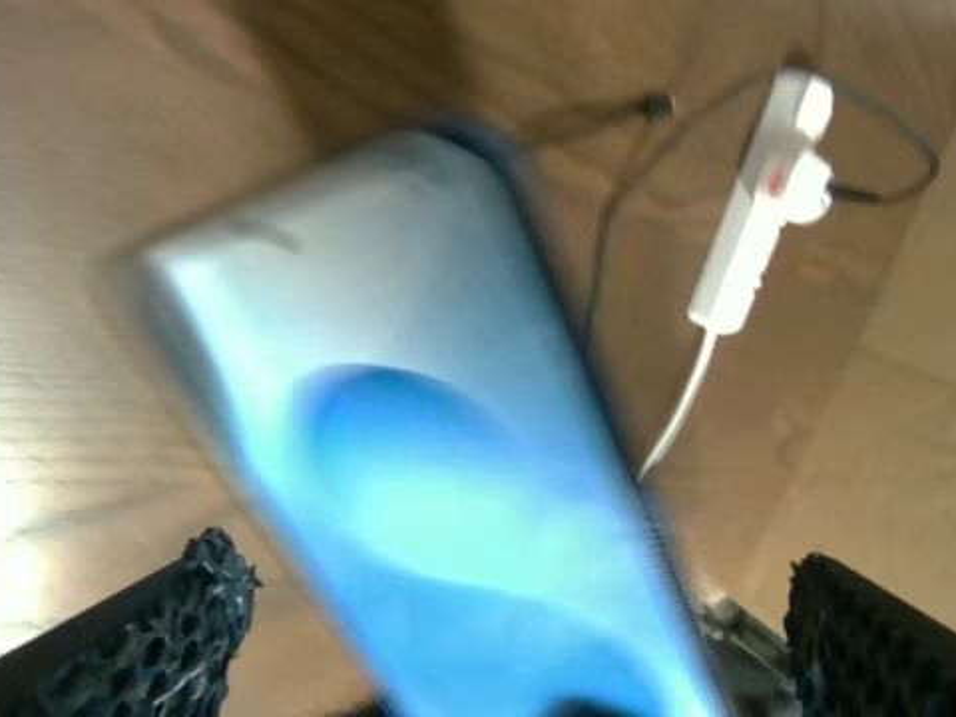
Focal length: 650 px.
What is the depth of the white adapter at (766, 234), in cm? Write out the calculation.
True size ≈ 20.5 cm
Edges: (728, 334), (825, 81)
Size in the image = √((825 − 728)² + (334 − 81)²) = 271 px
Depth = focal length × true size ÷ size in the image = 650 × 20.5 ÷ 271 = 49.2 cm
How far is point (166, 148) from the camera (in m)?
0.239
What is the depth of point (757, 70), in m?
0.469
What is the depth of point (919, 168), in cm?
75.3
